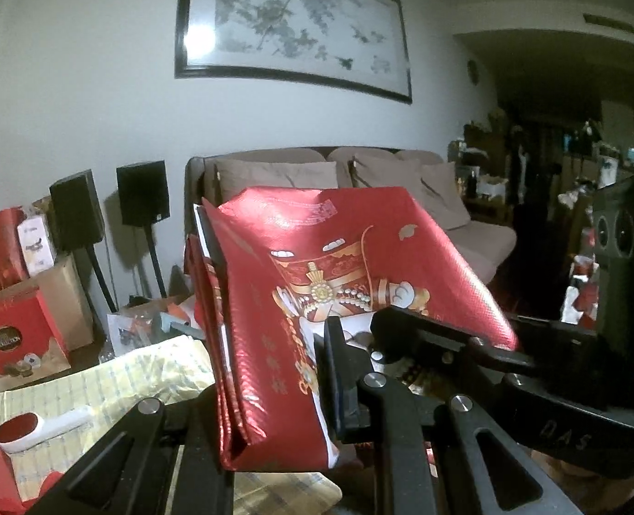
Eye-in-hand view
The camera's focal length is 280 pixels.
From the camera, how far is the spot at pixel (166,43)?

It's about 82.5 cm away.

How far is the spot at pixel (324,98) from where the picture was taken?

I'd say 140.5 cm.

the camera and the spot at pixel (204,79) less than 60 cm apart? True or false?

False.

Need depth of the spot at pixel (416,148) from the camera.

200.6 cm, roughly.

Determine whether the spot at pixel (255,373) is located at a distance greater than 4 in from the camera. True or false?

False.

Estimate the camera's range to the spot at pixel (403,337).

Around 10.7 cm.

